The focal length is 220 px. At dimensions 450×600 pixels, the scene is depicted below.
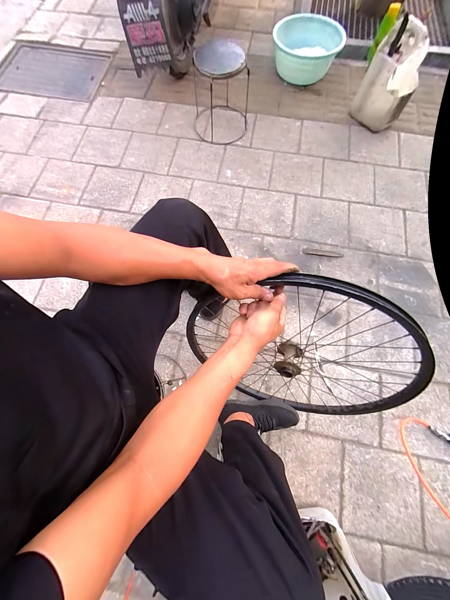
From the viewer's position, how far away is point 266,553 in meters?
0.33

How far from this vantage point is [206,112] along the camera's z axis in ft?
3.88

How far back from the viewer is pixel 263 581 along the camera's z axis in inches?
12.13

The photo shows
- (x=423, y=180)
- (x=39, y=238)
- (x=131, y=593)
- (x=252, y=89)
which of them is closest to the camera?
(x=39, y=238)

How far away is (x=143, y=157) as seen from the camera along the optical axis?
109.3 cm

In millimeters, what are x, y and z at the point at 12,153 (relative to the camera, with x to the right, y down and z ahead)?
(-1033, -715, 1080)

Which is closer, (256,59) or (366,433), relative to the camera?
(366,433)

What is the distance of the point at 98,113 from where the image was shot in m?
1.18

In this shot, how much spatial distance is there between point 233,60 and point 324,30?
0.62 metres

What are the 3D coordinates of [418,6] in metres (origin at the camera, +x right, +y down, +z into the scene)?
(1.362, -2.068, 1.565)

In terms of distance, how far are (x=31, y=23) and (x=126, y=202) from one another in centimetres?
151.8

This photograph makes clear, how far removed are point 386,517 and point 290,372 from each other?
1.986 feet

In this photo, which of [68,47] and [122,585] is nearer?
[122,585]

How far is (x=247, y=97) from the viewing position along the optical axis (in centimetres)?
116.6

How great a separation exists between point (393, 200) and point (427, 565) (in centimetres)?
128.9

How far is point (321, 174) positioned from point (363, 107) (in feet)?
1.24

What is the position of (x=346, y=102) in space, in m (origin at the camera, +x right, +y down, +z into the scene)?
(0.640, -1.036, 1.165)

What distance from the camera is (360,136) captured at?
3.615 feet

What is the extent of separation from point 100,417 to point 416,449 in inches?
38.44

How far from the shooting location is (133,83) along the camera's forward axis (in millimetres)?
1250

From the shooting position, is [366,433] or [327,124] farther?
[327,124]

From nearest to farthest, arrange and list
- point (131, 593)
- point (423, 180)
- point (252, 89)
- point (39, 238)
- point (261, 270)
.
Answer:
point (39, 238)
point (261, 270)
point (131, 593)
point (423, 180)
point (252, 89)

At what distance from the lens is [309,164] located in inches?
41.87
